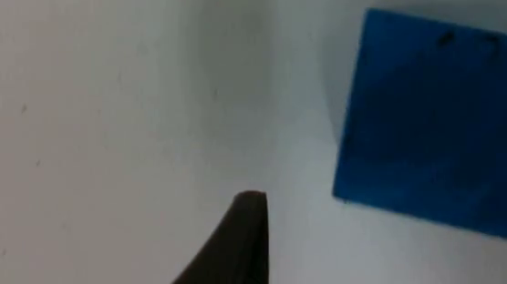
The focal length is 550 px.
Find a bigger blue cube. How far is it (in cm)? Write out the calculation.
Location: (451, 123)
Edges: (430, 219), (468, 28)
Apparent size = sqrt((468 - 430)^2 + (219 - 28)^2) = 195 px
Physical size ≈ 4.5 cm
Distance = focal length * physical size / apparent size = 550 * 4.5 / 195 = 12.7 cm
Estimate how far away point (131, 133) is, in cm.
19.0
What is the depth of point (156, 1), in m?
0.185
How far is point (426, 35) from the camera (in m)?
0.129
